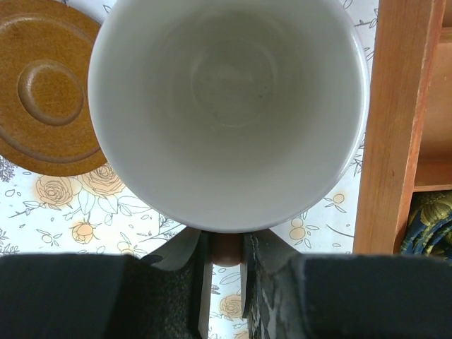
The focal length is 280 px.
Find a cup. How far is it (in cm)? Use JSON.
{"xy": [228, 104], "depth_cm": 14.2}
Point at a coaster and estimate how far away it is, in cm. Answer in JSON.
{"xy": [47, 137], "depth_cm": 18.3}
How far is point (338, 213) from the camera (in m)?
0.22
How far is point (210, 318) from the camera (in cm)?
24.7
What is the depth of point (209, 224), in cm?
8.7
